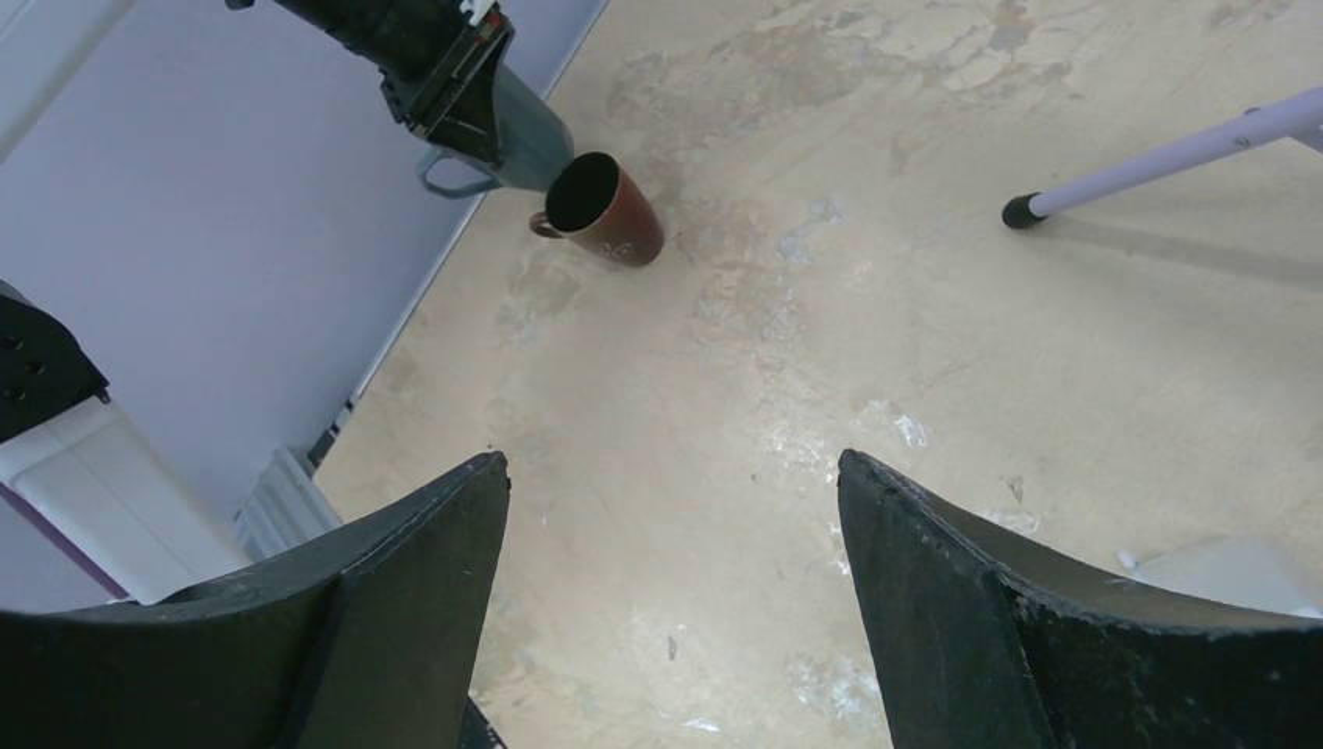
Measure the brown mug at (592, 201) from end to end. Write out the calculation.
Actual size: about 8.7 cm
Opposite edges: (552, 187), (659, 225)
Size in the image = sqrt((659 - 552)^2 + (225 - 187)^2) = 114 px
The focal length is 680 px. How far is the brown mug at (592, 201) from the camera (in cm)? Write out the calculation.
Depth = focal length * actual size / size in the image = 680 * 8.7 / 114 = 51.9 cm
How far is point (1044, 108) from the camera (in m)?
0.433
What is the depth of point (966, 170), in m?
0.447
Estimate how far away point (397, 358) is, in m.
0.686
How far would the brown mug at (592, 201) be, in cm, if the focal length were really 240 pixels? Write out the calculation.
Depth = focal length * actual size / size in the image = 240 * 8.7 / 114 = 18.3 cm
